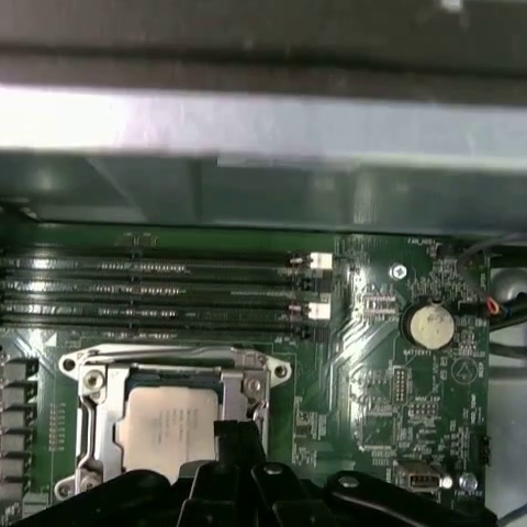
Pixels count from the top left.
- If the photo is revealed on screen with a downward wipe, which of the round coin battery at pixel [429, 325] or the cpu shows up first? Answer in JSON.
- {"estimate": "the round coin battery"}
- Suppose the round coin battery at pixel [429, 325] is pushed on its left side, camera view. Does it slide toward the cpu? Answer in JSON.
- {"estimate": "no"}
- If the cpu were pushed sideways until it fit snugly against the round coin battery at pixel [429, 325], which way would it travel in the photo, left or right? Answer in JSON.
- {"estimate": "right"}
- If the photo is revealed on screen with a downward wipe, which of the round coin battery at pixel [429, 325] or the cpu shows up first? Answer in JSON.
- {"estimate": "the round coin battery"}
